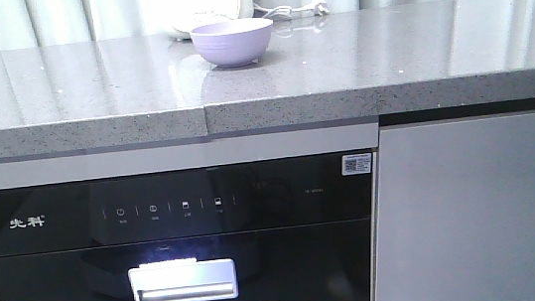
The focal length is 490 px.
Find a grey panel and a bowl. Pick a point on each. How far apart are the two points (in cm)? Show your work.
Grey panel: at (470, 278), depth ≈ 78.0 cm
Bowl: at (232, 42), depth ≈ 73.7 cm
Gap in the image plane ≈ 51.9 cm
Depth gap = 78.0 − 73.7 = 4.3 cm
Total distance = √(gap in the image plane² + depth gap²) = √(51.9² + 4.3²) = 52.1 cm
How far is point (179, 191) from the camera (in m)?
0.70
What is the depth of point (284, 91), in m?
0.64
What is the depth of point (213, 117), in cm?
62.9
